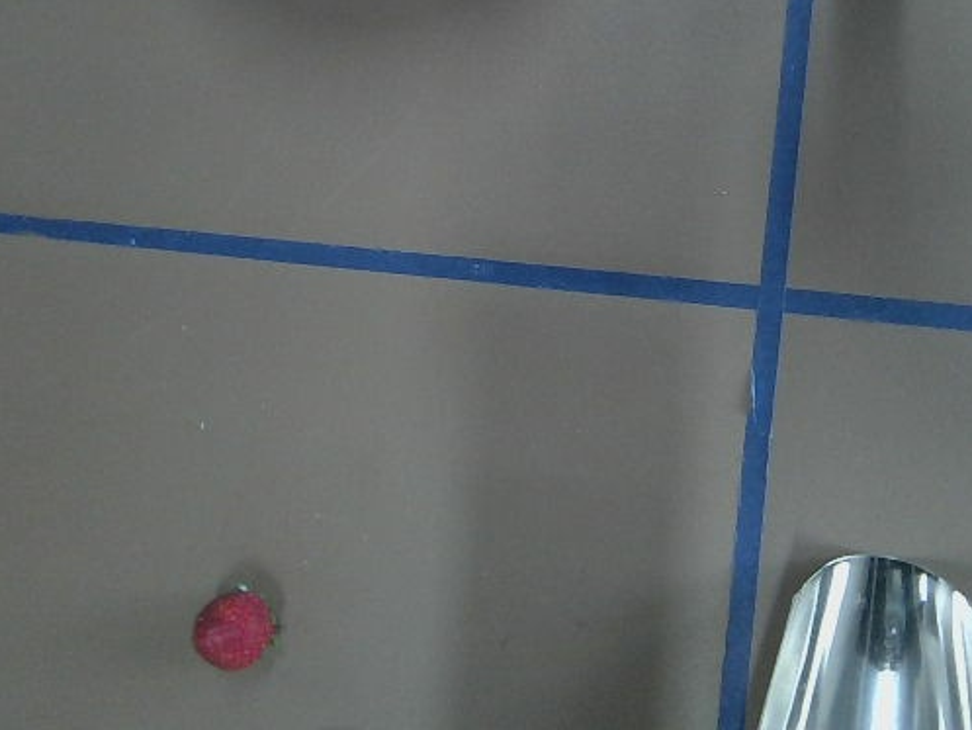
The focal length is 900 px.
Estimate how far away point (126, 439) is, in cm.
40.8
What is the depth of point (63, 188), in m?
0.424
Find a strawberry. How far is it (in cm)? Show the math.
Location: (233, 631)
Edges: (208, 603), (260, 656)
Size in pixels = sqrt((260 - 208)^2 + (656 - 603)^2) = 74 px
Physical size ≈ 3.1 cm
Depth = focal length * physical size / size in pixels = 900 * 3.1 / 74 = 37.7 cm
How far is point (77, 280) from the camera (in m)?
0.419
